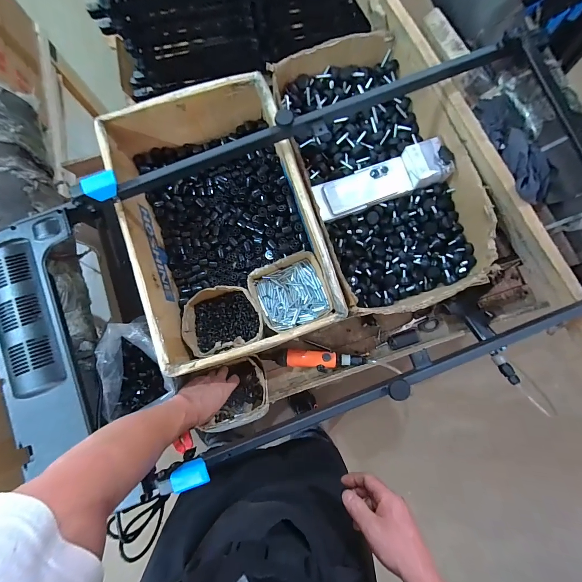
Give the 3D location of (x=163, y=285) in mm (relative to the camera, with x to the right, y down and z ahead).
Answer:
(-267, -11, 618)

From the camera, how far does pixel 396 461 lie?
4.518ft

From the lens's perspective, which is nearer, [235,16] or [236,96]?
[236,96]

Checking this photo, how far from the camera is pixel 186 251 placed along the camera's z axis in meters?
0.696

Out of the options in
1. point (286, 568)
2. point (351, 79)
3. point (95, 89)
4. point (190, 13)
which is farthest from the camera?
point (95, 89)

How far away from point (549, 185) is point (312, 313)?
1.711 feet

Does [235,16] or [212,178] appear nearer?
[212,178]

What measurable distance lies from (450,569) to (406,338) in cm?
159.6

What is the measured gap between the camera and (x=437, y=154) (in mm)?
629

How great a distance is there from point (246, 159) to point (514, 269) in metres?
0.738

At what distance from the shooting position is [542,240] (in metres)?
0.540

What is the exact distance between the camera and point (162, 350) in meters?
0.517

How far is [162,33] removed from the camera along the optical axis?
4.180 feet

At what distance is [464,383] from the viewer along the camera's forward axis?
1.372 metres

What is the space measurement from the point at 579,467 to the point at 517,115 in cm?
121.5

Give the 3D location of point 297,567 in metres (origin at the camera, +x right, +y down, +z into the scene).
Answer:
(0.007, 0.328, 0.350)

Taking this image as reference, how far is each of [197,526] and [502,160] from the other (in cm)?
83.8

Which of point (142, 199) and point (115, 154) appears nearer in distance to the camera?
point (115, 154)

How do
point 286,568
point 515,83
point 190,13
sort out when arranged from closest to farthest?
point 286,568
point 515,83
point 190,13

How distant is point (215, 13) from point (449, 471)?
2395 millimetres

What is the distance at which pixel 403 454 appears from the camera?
4.632 feet

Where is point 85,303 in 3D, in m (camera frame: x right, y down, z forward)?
(-0.410, 0.025, 0.587)

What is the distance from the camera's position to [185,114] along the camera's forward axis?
615 mm
